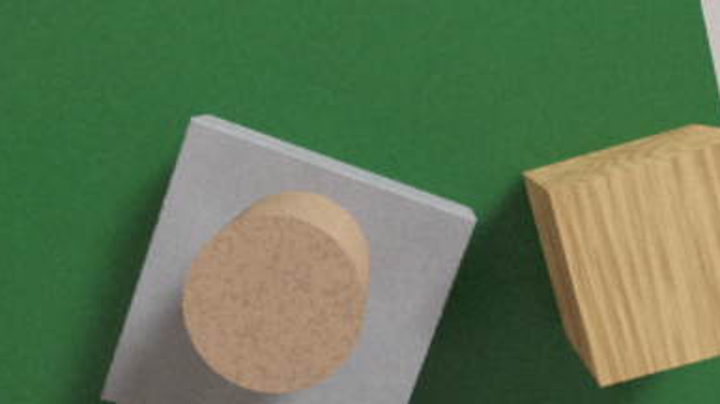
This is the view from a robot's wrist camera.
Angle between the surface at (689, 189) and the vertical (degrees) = 90 deg
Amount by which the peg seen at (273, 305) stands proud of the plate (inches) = 1.7 inches
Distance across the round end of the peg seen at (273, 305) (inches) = 1.4 inches
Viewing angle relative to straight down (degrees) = 7 deg
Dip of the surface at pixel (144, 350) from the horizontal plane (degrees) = 0 deg
